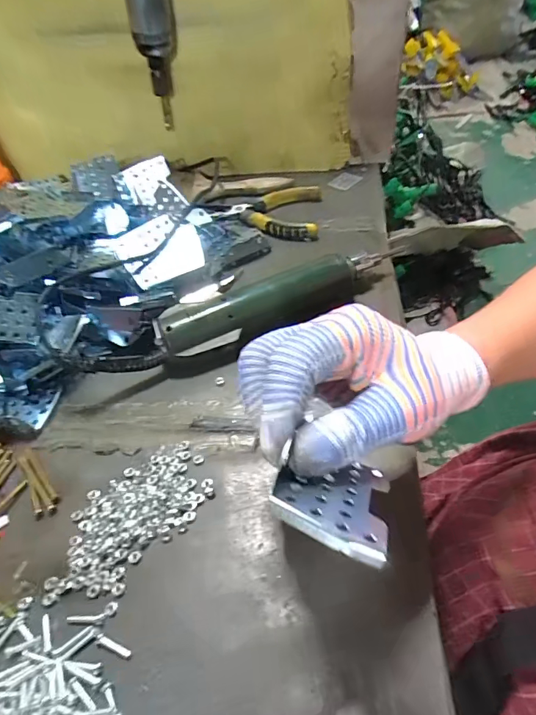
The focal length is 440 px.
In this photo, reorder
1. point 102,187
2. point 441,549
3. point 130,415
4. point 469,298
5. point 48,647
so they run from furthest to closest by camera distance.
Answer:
point 469,298 → point 102,187 → point 130,415 → point 441,549 → point 48,647

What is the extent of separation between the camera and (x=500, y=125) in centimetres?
232.5

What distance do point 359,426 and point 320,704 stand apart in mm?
158

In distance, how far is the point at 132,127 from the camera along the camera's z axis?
1.901 feet

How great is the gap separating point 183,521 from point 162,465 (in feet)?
0.16

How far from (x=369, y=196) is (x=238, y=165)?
0.19 meters

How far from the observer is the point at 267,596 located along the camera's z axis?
258 mm

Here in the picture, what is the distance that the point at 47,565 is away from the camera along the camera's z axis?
287mm

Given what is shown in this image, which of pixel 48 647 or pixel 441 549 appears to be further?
pixel 441 549

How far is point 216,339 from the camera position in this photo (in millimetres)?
384

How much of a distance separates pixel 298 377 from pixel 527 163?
8.154ft

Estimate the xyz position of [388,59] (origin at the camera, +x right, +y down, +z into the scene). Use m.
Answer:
(0.137, -0.333, 0.521)

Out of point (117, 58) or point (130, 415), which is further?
point (117, 58)

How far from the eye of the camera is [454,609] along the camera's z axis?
29.9 centimetres

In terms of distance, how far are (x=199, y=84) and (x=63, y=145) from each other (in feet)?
0.66

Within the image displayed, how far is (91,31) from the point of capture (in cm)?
52.2

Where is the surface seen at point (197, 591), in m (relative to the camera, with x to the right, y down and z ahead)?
(-0.043, 0.146, 0.267)

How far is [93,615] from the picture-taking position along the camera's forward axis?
262 mm

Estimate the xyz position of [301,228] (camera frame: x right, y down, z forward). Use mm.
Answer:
(38, -140, 504)

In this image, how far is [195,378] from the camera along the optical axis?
1.269 feet

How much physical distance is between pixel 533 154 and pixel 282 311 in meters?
2.35

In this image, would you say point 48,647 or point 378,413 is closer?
point 378,413

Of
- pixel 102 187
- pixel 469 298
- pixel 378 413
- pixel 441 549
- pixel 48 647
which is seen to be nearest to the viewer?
pixel 378 413
